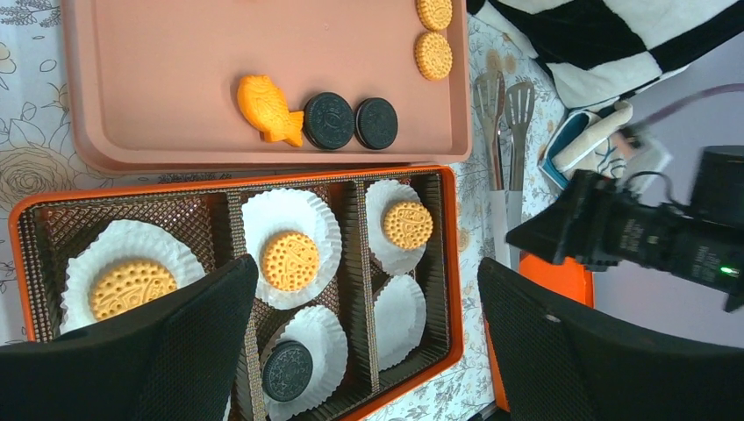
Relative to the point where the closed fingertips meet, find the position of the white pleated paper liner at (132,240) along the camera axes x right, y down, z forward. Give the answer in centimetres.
(-15.2, -0.2, 9.1)

